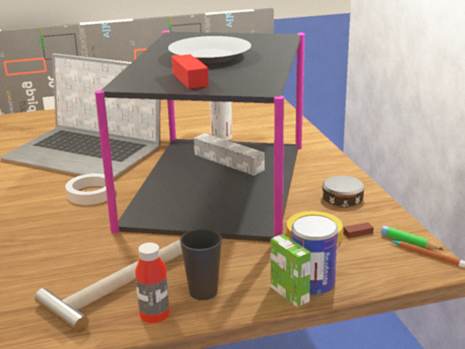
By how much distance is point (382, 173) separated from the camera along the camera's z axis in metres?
2.025

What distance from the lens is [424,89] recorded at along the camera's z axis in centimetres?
172.7

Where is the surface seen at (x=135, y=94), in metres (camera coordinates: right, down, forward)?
(-0.168, -0.139, 1.164)

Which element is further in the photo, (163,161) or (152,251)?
(163,161)

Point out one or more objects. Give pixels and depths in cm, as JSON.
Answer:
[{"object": "can", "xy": [343, 191], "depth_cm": 134.6}, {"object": "block", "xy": [358, 230], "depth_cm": 125.0}]

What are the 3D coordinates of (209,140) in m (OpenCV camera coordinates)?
(-0.053, -0.078, 1.552)

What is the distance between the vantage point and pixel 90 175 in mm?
1468

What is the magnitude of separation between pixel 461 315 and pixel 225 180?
0.726 metres

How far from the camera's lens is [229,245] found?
1236 millimetres

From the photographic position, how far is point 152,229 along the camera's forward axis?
4.186ft

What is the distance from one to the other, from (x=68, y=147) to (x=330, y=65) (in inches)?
124.64

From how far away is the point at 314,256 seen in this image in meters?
1.052

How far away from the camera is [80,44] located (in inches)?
74.50

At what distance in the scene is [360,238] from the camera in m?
1.246

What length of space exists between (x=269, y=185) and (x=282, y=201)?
234 mm

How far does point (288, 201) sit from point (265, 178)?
0.320 feet

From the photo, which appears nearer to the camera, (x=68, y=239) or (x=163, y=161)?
(x=68, y=239)

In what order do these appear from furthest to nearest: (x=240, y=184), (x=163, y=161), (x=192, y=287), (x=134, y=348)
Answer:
(x=163, y=161) → (x=240, y=184) → (x=192, y=287) → (x=134, y=348)
